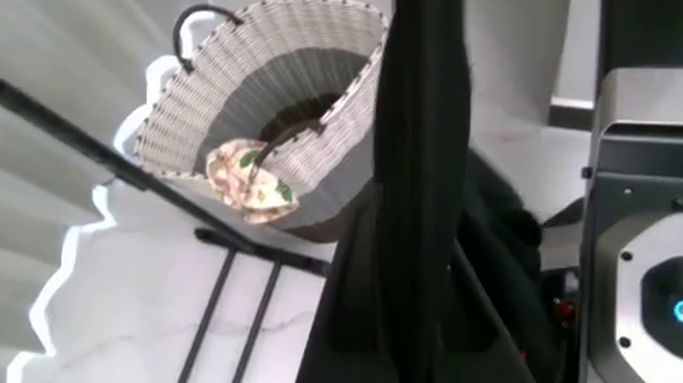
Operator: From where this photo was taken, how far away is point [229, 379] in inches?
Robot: approximately 45.8 in
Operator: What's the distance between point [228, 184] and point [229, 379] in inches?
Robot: approximately 24.4 in
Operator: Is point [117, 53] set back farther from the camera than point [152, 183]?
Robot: yes
